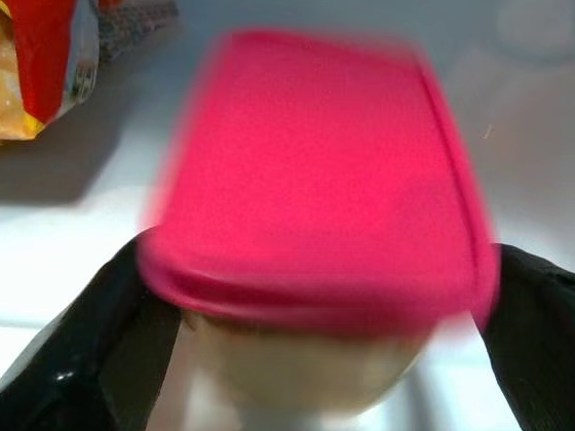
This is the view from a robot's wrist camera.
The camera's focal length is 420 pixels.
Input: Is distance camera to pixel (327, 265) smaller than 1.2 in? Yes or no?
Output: No.
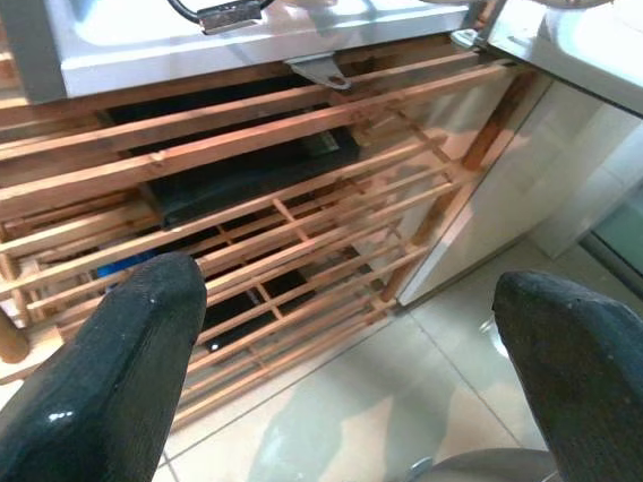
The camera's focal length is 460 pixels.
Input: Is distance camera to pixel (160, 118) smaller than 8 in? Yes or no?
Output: No.
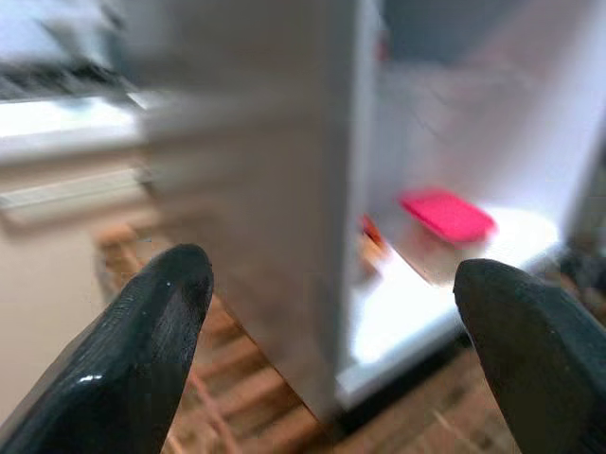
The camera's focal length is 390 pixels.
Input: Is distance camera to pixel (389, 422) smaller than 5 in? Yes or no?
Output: No.
